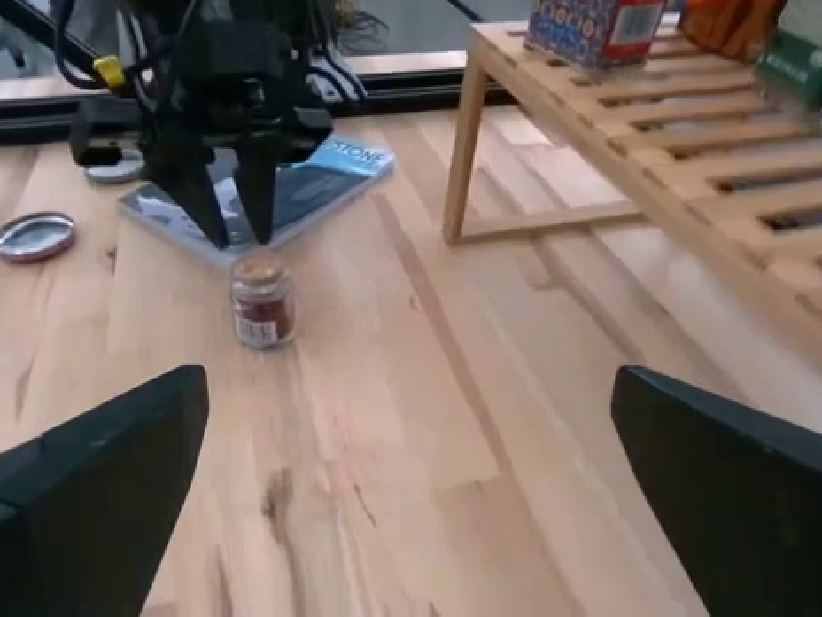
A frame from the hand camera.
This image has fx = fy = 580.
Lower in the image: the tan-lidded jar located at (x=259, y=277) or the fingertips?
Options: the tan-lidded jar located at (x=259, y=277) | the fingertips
the fingertips
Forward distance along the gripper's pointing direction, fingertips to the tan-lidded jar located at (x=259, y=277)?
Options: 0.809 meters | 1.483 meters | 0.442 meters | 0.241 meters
0.241 meters
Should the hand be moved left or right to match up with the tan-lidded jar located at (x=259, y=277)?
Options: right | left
left
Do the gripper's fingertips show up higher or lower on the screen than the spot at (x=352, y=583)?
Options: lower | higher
higher
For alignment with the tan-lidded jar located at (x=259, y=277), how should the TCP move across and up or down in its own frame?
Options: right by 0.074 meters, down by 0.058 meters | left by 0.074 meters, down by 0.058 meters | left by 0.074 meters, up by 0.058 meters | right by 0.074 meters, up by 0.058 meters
left by 0.074 meters, down by 0.058 meters
